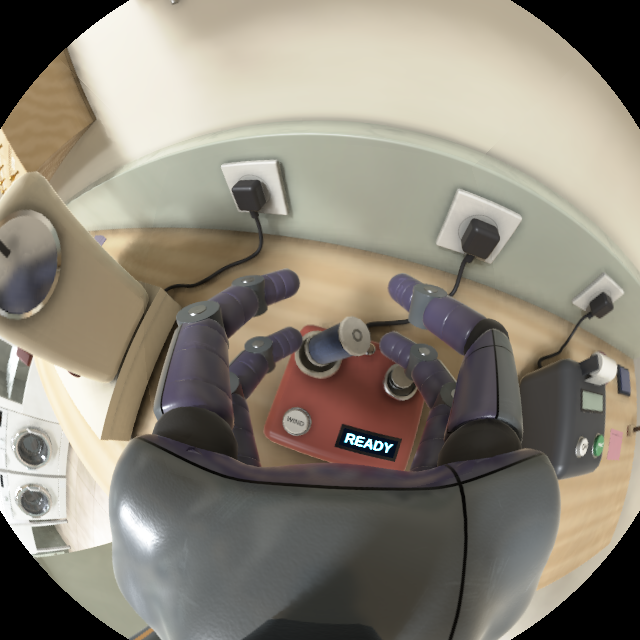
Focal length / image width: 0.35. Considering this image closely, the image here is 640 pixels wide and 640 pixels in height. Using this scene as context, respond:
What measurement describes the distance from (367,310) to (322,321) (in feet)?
0.186

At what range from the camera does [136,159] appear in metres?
0.269

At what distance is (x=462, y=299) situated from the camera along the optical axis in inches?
10.52

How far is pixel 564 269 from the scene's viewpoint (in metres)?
0.168

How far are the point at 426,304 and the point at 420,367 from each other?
0.140 feet

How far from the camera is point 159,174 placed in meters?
0.250

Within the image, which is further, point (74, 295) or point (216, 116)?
point (216, 116)

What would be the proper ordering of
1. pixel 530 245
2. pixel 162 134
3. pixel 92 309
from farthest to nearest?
pixel 162 134
pixel 530 245
pixel 92 309

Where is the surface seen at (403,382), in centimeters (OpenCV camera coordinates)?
(7.0, 5.3, 17.5)

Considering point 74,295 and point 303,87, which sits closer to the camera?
point 74,295

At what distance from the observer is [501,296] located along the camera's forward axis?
0.869 ft

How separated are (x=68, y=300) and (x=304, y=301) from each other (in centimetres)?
27.4

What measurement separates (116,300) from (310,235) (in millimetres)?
273

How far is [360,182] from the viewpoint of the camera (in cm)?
21.2

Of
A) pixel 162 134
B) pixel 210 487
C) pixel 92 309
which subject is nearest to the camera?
pixel 210 487

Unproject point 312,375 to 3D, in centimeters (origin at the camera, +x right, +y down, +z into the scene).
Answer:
(-0.7, 4.8, 19.1)

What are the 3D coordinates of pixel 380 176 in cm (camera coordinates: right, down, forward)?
(6.4, -15.1, 19.7)

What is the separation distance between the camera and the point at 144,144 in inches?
9.52

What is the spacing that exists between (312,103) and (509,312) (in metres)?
0.388

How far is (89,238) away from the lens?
0.126 metres

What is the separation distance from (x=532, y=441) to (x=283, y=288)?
286 mm

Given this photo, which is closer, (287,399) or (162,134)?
(287,399)

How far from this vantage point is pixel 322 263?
306 mm
